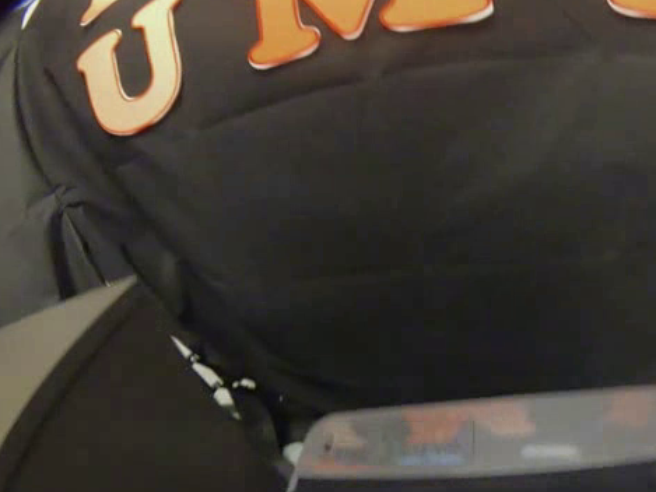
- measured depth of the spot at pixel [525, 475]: 0.281 metres
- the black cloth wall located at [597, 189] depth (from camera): 0.612 metres
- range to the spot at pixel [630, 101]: 0.537 metres
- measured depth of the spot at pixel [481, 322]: 0.790 metres
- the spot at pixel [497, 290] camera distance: 0.750 metres
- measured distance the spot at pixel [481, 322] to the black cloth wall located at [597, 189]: 0.354 metres
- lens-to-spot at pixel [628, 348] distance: 0.686 metres
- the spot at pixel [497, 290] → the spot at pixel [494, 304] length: 0.035 metres
